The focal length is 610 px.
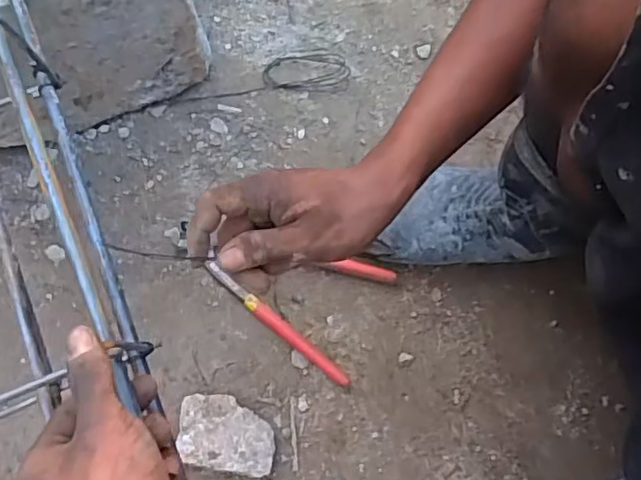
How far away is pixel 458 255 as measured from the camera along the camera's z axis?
582 millimetres

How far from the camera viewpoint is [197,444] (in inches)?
20.96

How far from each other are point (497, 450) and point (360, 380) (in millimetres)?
138

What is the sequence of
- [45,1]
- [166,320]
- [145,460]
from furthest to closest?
[166,320] → [45,1] → [145,460]

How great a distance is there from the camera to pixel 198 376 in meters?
0.573

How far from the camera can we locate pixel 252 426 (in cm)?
54.8

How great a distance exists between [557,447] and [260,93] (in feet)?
1.496

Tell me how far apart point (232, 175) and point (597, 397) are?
16.38 inches

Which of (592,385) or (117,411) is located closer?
(117,411)

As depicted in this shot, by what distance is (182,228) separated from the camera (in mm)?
599

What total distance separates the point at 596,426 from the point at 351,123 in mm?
377

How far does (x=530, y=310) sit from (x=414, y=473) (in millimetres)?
194

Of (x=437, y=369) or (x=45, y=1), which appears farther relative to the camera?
(x=437, y=369)

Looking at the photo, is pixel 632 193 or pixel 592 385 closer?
pixel 632 193

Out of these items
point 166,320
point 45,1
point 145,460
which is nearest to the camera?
point 145,460

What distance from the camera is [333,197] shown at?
36.5 centimetres

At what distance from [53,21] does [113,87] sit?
0.113 metres

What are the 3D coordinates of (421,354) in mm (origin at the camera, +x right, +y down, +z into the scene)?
(96, 110, 599)

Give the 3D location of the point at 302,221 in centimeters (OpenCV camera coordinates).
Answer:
(-1.1, -1.1, 36.3)

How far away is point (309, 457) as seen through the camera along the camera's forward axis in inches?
22.34

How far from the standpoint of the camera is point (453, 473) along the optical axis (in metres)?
0.569

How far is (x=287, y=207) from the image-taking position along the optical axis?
36.3 cm

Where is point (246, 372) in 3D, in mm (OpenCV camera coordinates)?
(-71, 126, 579)
